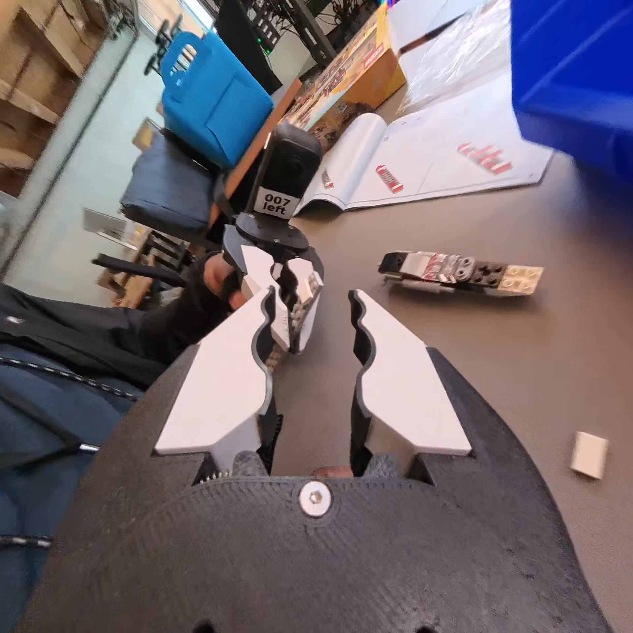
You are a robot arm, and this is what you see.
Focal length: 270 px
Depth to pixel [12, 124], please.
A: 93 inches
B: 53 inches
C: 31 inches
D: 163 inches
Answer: D
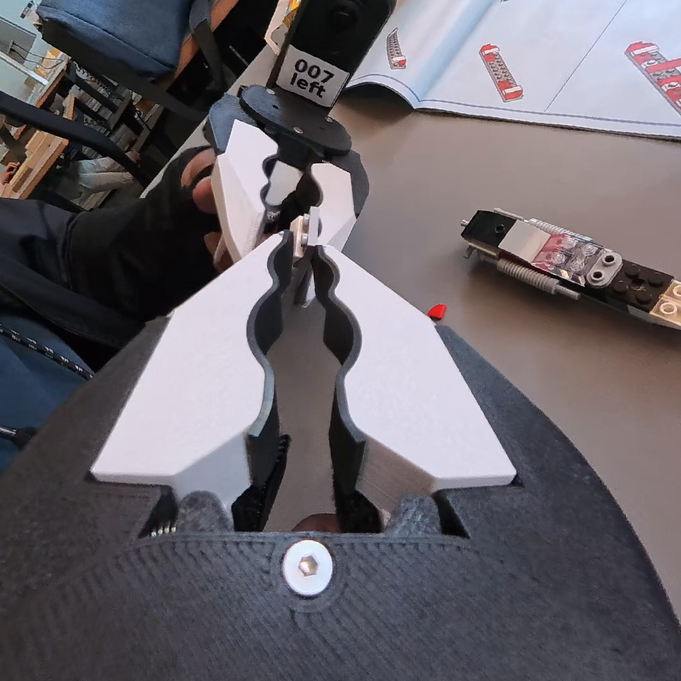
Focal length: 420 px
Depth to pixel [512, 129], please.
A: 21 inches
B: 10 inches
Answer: B
